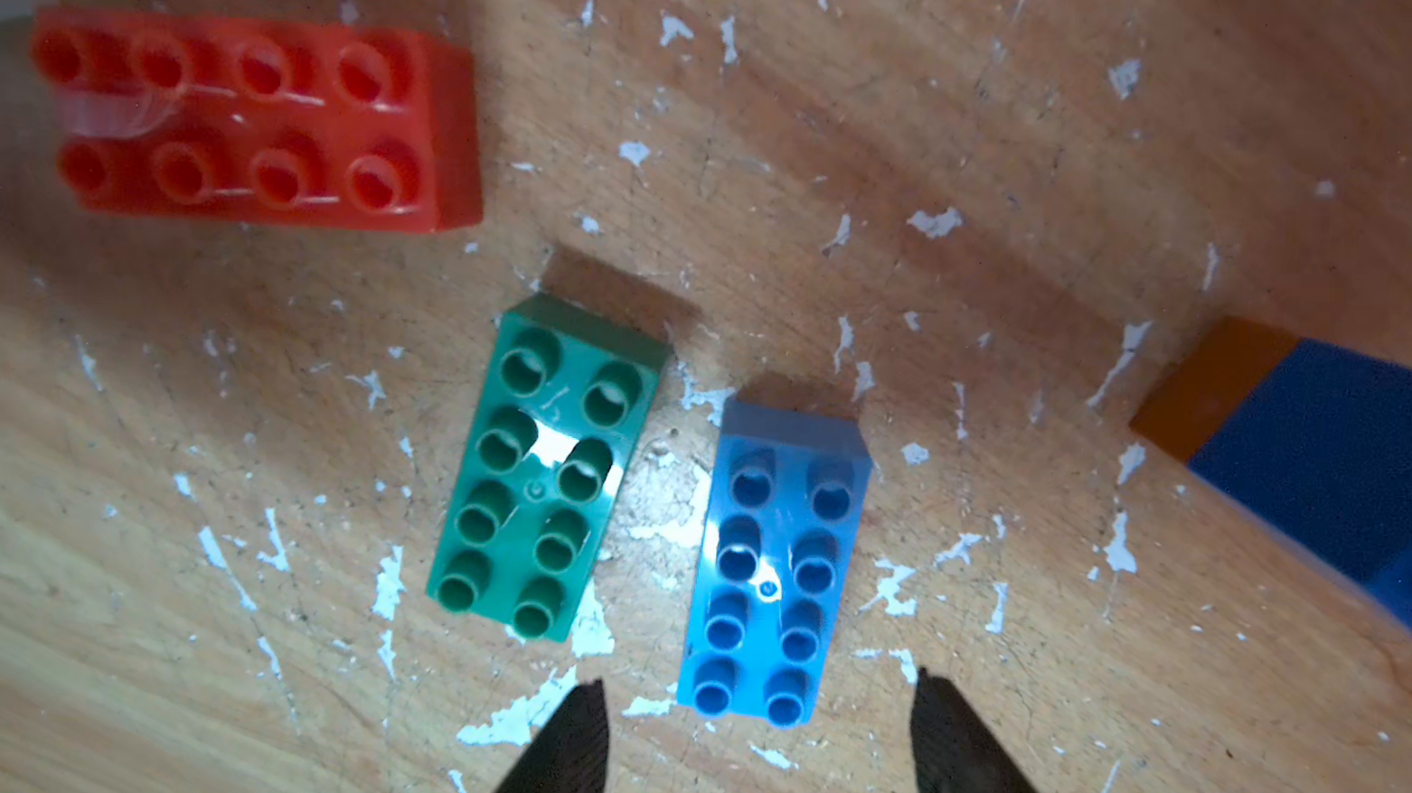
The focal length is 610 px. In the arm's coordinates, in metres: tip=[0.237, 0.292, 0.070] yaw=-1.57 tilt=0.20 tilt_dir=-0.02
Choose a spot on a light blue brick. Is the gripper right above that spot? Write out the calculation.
Light blue brick: at (772, 563)
Spot straight below the gripper: (764, 574)
Error right in the picture: about 0.001 m
Error up in the picture: about 0.002 m
Picture right, in the arm's axes = (cos(yaw), sin(yaw)) = (cos(-1.57), sin(-1.57)) = (0.001, -1.000)
Picture up, in the arm's axes = (-sin(yaw), cos(yaw)) = (1.000, 0.001)
Move = error right * picture right + error up * picture up = 0.001 * (0.001, -1.000) + 0.002 * (1.000, 0.001) = (0.002, -0.001) m
Goal = tip + move = (0.237, 0.292) + (0.002, -0.001) = (0.239, 0.291) m
Length of the move = sqrt(0.002^2 + (-0.001)^2) = 0.002 m
Lined up (within 0.02 m)? 0.002 < 0.02, so yes
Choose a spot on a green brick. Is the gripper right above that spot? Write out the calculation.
Green brick: at (539, 471)
Spot straight below the gripper: (764, 574)
Error right in the picture: about -0.046 m
Error up in the picture: about 0.022 m
Picture right, in the arm's axes = (cos(yaw), sin(yaw)) = (cos(-1.57), sin(-1.57)) = (0.001, -1.000)
Picture up, in the arm's axes = (-sin(yaw), cos(yaw)) = (1.000, 0.001)
Move = error right * picture right + error up * picture up = -0.046 * (0.001, -1.000) + 0.022 * (1.000, 0.001) = (0.022, 0.046) m
Goal = tip + move = (0.237, 0.292) + (0.022, 0.046) = (0.259, 0.338) m
Length of the move = sqrt(0.022^2 + 0.046^2) = 0.051 m
Lined up (within 0.02 m)? 0.051 >= 0.02, so no
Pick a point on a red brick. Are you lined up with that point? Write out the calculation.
Red brick: at (258, 122)
Spot straight below the gripper: (764, 574)
Error right in the picture: about -0.088 m
Error up in the picture: about 0.083 m
Picture right, in the arm's axes = (cos(yaw), sin(yaw)) = (cos(-1.57), sin(-1.57)) = (0.001, -1.000)
Picture up, in the arm's axes = (-sin(yaw), cos(yaw)) = (1.000, 0.001)
Move = error right * picture right + error up * picture up = -0.088 * (0.001, -1.000) + 0.083 * (1.000, 0.001) = (0.083, 0.088) m
Goal = tip + move = (0.237, 0.292) + (0.083, 0.088) = (0.320, 0.380) m
Length of the move = sqrt(0.083^2 + 0.088^2) = 0.121 m
Lined up (within 0.02 m)? 0.121 >= 0.02, so no
